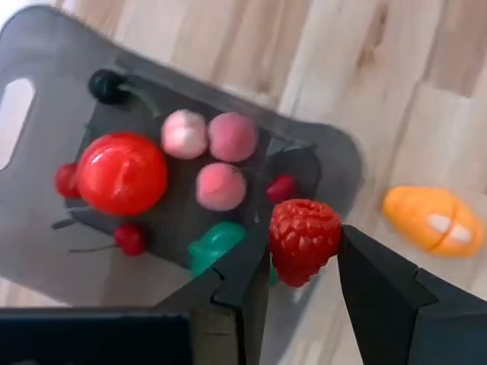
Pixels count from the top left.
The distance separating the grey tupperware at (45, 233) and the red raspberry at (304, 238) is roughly 24 centimeters.
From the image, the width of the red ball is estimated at 5 centimeters.
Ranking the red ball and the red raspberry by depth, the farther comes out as the red ball.
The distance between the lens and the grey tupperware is 25 centimeters.
